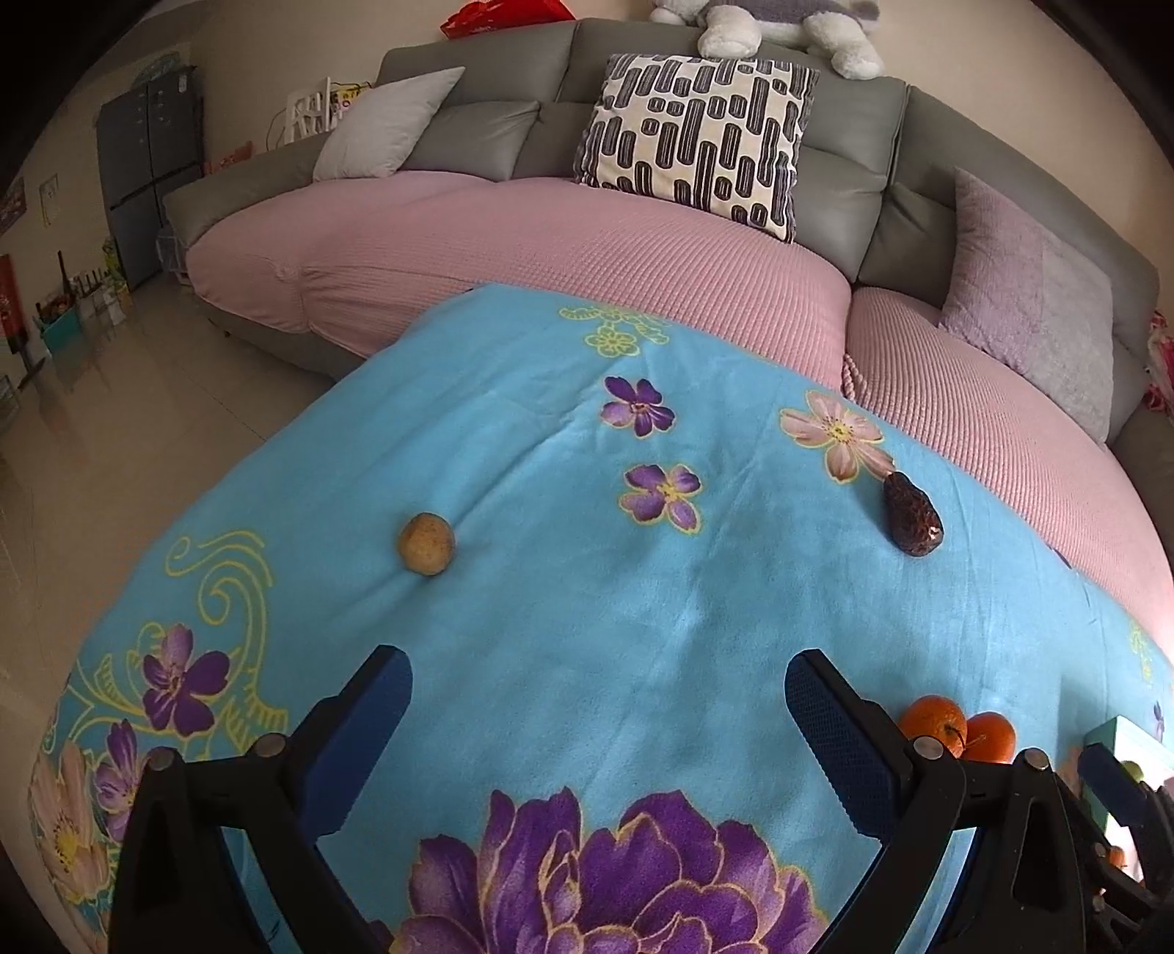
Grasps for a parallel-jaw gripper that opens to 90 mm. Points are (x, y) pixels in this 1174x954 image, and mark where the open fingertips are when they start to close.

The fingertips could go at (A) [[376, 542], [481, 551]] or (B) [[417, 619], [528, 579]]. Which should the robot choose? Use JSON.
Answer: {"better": "A", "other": "misses"}

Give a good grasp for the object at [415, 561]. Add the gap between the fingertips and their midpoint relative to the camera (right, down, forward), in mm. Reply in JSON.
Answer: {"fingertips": [[375, 564], [478, 531]], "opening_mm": 46, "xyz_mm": [-68, 12, 175]}

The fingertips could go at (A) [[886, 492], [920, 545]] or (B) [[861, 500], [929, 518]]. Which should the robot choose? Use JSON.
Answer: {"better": "B", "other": "too_narrow"}

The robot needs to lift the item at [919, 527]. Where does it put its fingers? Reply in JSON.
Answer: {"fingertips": [[867, 465], [938, 576]]}

